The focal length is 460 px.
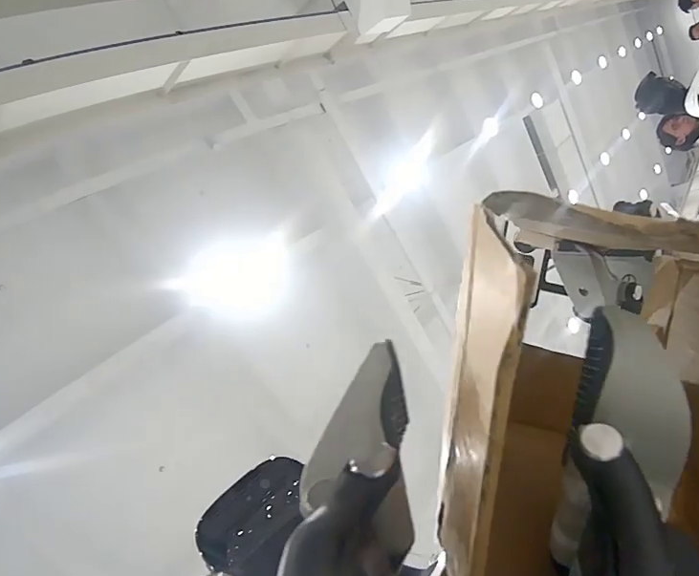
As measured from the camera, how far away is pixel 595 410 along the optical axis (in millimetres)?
85

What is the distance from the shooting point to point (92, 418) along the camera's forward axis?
3.525 meters

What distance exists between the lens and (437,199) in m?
5.093

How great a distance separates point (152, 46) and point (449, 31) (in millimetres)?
3637

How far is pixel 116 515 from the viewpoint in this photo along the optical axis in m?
3.415

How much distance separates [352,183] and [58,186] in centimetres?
233.6

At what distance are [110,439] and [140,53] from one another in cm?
279.7

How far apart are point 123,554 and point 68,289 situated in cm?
189.5

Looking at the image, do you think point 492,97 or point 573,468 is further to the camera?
point 492,97

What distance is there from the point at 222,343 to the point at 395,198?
223.5 cm

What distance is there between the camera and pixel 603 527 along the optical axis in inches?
2.58

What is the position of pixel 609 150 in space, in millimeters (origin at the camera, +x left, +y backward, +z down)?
(-3867, -6313, -2102)

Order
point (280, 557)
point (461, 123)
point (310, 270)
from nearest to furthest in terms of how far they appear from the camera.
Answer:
point (280, 557)
point (310, 270)
point (461, 123)

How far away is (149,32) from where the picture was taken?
419.0 centimetres

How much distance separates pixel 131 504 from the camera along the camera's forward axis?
346.0 cm

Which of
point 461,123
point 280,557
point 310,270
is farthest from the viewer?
point 461,123

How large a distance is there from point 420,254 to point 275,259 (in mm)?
1475

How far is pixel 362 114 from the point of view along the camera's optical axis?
4976 millimetres

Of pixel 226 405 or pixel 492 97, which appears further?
pixel 492 97

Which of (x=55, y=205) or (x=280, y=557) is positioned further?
(x=55, y=205)

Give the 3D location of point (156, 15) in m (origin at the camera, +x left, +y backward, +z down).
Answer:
(1.500, -4.250, -2.182)

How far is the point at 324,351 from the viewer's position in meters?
4.233

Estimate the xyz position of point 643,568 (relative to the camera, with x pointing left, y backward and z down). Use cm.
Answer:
(-4.4, -5.6, 4.2)
